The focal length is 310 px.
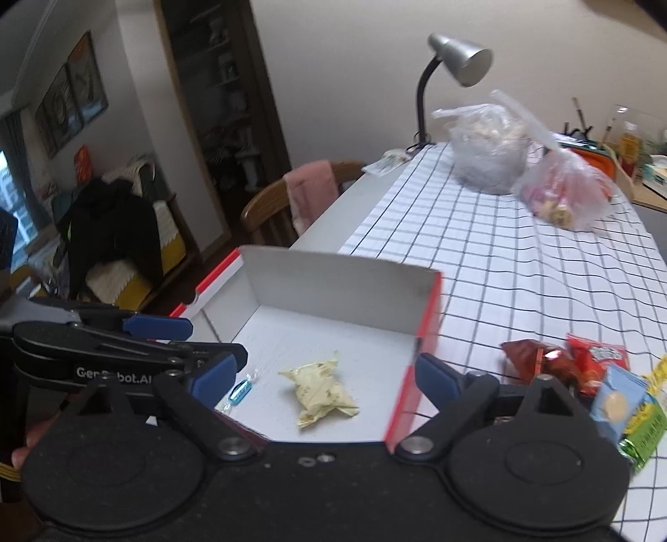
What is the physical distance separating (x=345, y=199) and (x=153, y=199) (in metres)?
1.548

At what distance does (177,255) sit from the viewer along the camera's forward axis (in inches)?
71.82

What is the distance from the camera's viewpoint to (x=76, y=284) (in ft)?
4.161

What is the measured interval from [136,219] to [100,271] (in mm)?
363

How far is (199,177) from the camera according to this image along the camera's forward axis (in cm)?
201.1

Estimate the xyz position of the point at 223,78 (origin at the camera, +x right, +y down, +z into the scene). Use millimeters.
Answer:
(-1055, -2085, 2514)

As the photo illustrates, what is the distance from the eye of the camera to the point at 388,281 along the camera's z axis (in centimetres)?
34.6

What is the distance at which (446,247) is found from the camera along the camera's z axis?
0.516m

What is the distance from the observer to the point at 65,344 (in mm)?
94

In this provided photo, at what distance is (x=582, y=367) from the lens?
252 mm

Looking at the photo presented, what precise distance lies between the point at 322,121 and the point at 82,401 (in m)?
1.273

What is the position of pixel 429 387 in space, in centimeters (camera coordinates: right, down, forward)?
(4.1, 4.2, 11.7)

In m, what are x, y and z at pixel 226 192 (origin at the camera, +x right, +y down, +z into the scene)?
(-1.147, -1.037, 3.305)

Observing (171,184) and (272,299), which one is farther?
(171,184)

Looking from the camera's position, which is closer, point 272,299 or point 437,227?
point 272,299

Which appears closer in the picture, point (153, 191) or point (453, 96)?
point (453, 96)

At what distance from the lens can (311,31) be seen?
34.83 inches

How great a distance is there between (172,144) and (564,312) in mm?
2183

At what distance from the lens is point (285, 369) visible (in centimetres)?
38.0

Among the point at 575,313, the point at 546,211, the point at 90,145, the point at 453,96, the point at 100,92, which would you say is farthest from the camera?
the point at 90,145

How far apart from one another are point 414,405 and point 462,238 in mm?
364

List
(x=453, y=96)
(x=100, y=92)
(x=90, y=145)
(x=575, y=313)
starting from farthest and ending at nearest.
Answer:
1. (x=90, y=145)
2. (x=100, y=92)
3. (x=453, y=96)
4. (x=575, y=313)

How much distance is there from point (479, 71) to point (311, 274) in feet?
2.351
